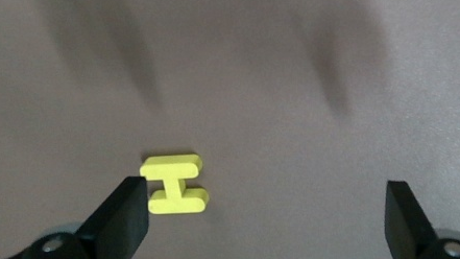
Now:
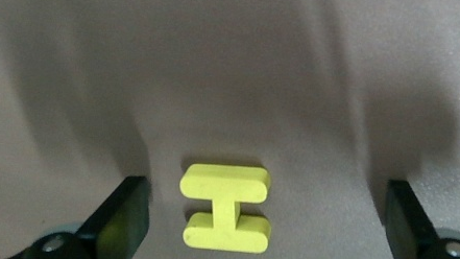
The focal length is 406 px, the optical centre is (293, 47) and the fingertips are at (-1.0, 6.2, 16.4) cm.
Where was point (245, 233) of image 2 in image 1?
[188, 199]
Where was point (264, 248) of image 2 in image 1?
[203, 208]
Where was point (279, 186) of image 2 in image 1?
[209, 165]
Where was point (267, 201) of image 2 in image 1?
[201, 176]
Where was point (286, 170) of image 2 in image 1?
[211, 154]
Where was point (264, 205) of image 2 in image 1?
[199, 179]
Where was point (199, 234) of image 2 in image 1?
[158, 204]
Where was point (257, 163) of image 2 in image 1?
[191, 151]
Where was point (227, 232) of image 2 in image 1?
[176, 200]
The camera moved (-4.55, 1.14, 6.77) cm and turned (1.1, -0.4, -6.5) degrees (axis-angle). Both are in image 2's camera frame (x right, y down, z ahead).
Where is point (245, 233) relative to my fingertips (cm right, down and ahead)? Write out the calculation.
In image 1: (188, 199)
Lens distortion: small
With the camera's turn undone = (188, 199) rotated by (-1.1, 0.4, 6.5) degrees = (173, 195)
Disparity in x = 173 - 245 = -72 px
Pixels from centre = 173 - 293 = -120 px
Depth = (focal length * move right - pixels from centre * move ahead) / disparity = (406 * (-4.55) - (-120) * 6.77) / (-72) = (-1847.3 - (-812.4)) / (-72) = -1034.9 / (-72) = 14.4 cm
Right of the camera = (x - centre x) * depth / focal length = (245 - 293) * 14.4 / 406 = -1.7 cm
Down from the camera = (y - centre y) * depth / focal length = (233 - 47) * 14.4 / 406 = 6.6 cm
From the fingertips = (right, down, depth) - fingertips = (-1.7, 6.6, 14.4) - (-1.0, 6.2, 16.4) = (-0.7, 0.4, -2.0) cm
If I closed now, would that point be between the fingertips? yes
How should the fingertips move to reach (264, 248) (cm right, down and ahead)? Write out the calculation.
In image 1: (203, 208)
Lens distortion: small
With the camera's turn undone = (203, 208) rotated by (-1.1, 0.4, 6.5) degrees = (187, 206)
Disparity in x = 187 - 264 = -77 px
Pixels from centre = 187 - 293 = -106 px
Depth = (focal length * move right - pixels from centre * move ahead) / disparity = (406 * (-4.55) - (-106) * 6.77) / (-77) = (-1847.3 - (-717.62)) / (-77) = -1129.68 / (-77) = 14.7 cm
Right of the camera = (x - centre x) * depth / focal length = (264 - 293) * 14.7 / 406 = -1.0 cm
Down from the camera = (y - centre y) * depth / focal length = (248 - 47) * 14.7 / 406 = 7.3 cm
From the fingertips = (right, down, depth) - fingertips = (-1.0, 7.3, 14.7) - (-1.0, 6.2, 16.4) = (0.0, 1.1, -1.7) cm
If I closed now, would that point be between the fingertips? yes
